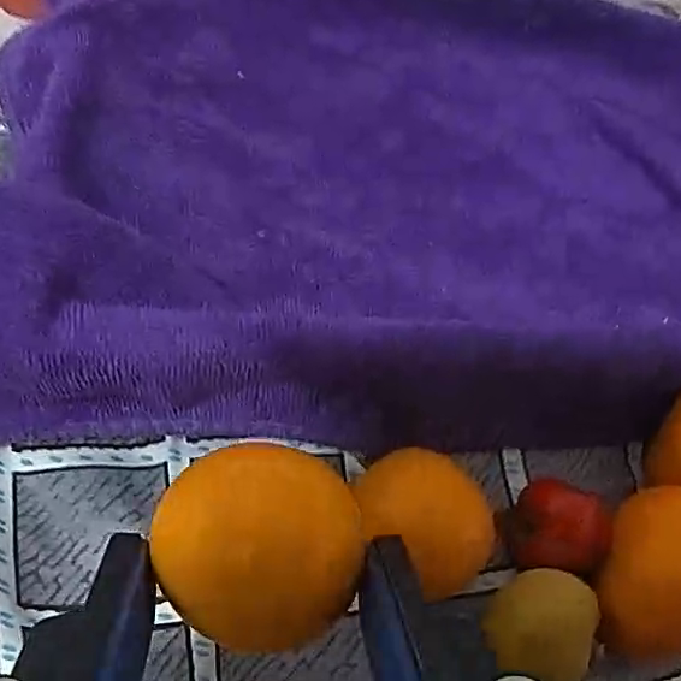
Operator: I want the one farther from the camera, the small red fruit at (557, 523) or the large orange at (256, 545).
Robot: Seen from the camera, of the small red fruit at (557, 523) and the large orange at (256, 545) the further one is the small red fruit.
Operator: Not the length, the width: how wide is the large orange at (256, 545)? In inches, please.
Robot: The real-world width of the large orange at (256, 545) is close to 1.3 in.
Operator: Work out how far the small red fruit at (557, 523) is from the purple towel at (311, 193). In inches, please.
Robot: The 3D distance between the small red fruit at (557, 523) and the purple towel at (311, 193) comes to 4.9 in.
